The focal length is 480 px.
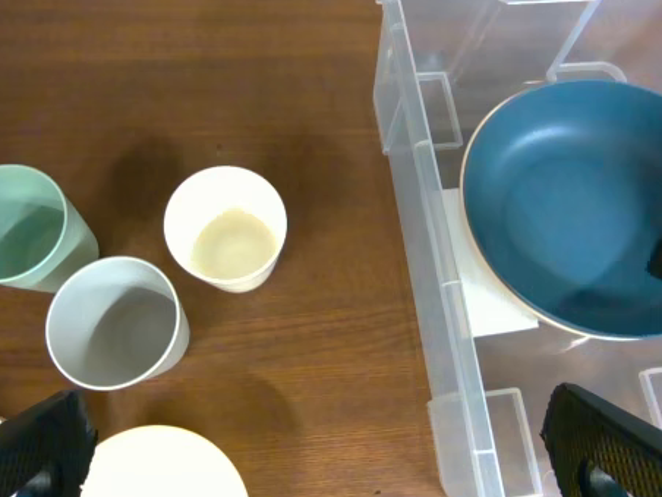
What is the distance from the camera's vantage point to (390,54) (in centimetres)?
31.9

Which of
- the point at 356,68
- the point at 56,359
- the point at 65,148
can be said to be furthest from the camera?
the point at 356,68

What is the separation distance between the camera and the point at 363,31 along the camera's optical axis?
0.454 m

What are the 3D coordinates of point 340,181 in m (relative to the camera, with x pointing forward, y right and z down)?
(0.406, 0.008, -0.057)

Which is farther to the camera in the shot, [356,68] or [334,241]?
[356,68]

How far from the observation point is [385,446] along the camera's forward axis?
34.7 cm

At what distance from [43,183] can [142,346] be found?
0.431ft

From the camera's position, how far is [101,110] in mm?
408

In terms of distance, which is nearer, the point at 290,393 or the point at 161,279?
the point at 161,279

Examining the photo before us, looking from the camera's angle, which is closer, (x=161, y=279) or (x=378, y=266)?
(x=161, y=279)

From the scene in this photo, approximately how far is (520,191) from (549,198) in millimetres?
25

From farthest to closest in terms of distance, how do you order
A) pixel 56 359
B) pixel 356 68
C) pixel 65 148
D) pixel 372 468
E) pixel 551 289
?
pixel 356 68 > pixel 65 148 > pixel 551 289 > pixel 372 468 > pixel 56 359

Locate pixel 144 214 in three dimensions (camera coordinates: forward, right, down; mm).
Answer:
(383, -152, -27)

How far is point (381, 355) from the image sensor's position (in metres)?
0.365

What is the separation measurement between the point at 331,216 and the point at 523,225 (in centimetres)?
15.4

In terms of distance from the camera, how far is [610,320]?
13.51 inches

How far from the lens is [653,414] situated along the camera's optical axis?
0.368 metres

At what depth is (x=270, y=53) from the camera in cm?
43.8

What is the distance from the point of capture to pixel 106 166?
393 mm

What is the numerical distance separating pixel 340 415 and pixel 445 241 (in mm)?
169

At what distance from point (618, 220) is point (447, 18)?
0.209 meters

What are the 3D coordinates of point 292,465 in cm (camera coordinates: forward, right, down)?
(33.8, -2.8, 15.4)

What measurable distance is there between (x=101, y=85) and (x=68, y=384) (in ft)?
0.835
